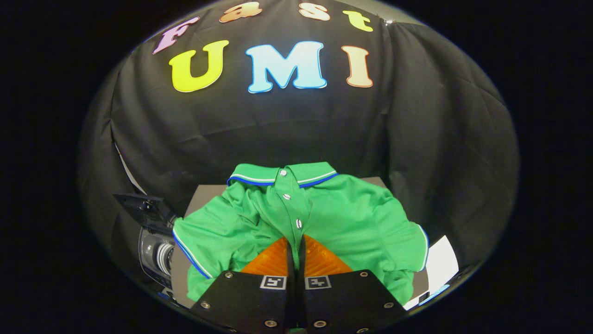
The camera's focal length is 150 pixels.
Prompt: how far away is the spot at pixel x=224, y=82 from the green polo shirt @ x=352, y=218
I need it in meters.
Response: 0.745m

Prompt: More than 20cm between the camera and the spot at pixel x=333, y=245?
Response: No

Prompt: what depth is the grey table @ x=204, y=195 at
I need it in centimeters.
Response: Close to 25.4cm.

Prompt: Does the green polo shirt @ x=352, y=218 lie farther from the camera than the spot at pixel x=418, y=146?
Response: No

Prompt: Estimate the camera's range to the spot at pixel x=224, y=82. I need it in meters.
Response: Roughly 0.501m.

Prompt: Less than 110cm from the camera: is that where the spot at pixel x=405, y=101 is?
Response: Yes

